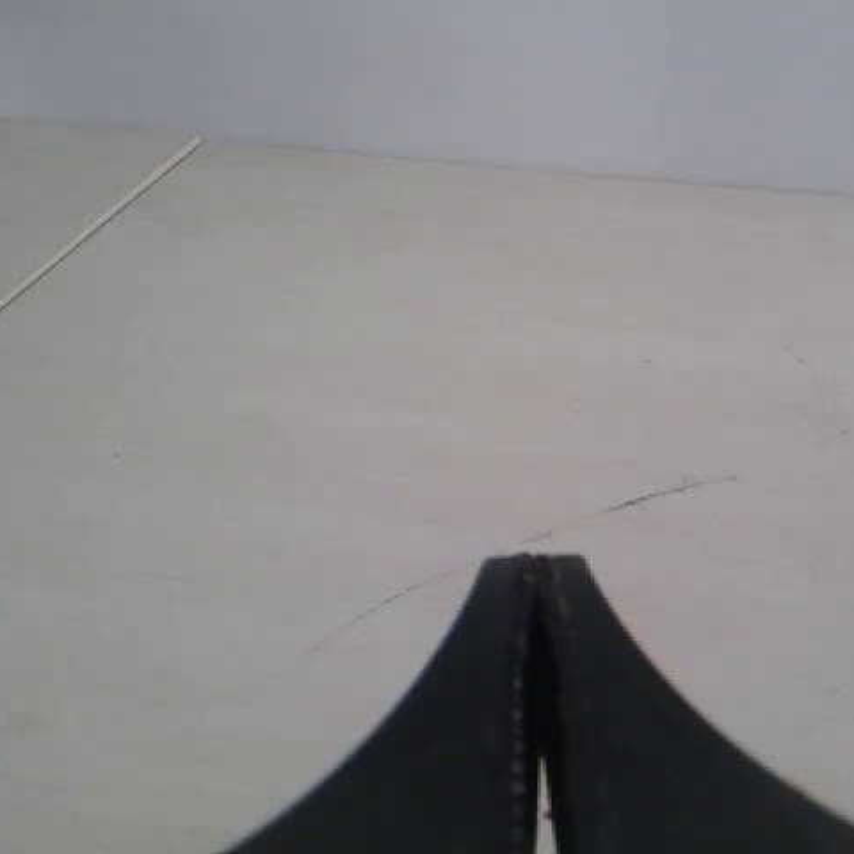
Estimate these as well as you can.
would 16 centimeters of forward travel leave the gripper short of the long scratch at x=666, y=493
True or false?
True.
How far across, left or right, is the long scratch at x=666, y=493 from the jaws? Answer in a sentence.
My estimate is 6.3 centimeters right.
